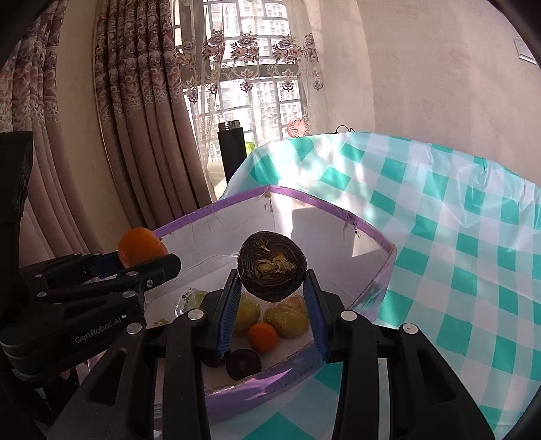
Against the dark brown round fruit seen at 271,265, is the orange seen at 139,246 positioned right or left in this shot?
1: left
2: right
1
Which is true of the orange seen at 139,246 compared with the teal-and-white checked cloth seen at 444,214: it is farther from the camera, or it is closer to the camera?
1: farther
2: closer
2
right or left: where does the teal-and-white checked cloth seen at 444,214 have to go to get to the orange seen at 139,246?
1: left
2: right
1
